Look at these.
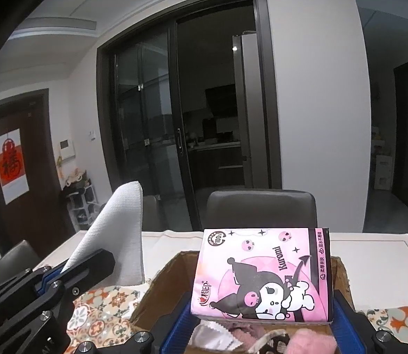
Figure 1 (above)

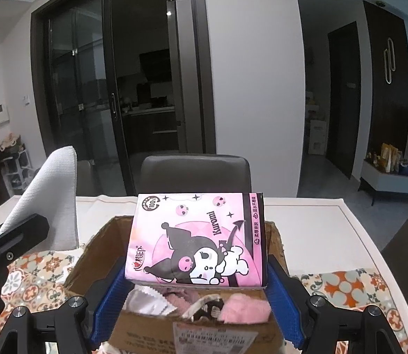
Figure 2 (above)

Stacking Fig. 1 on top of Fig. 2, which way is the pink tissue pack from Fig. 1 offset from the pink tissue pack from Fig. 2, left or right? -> Right.
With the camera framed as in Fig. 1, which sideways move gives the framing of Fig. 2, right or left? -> Right.
